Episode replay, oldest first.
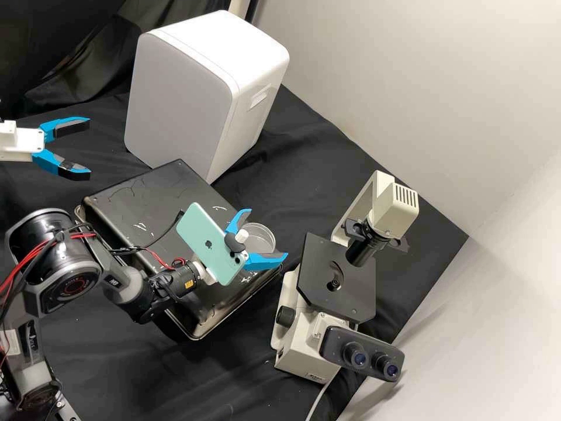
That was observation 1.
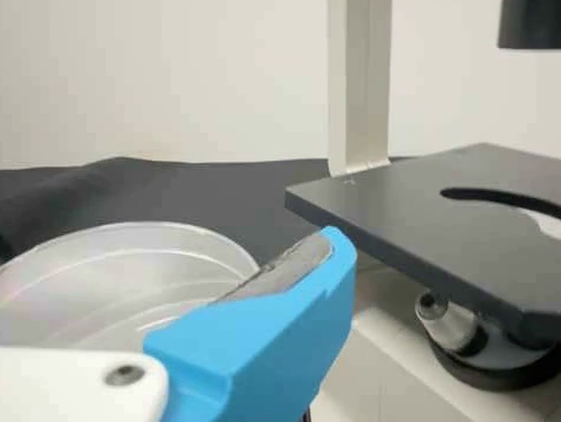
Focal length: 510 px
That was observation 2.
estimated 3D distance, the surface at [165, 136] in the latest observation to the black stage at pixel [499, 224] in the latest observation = 0.847m
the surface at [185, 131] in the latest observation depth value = 1.004m
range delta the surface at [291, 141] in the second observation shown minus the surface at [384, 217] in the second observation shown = 0.719m
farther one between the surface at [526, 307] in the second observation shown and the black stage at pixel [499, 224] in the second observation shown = the black stage at pixel [499, 224] in the second observation shown
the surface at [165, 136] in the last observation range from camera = 1.012m
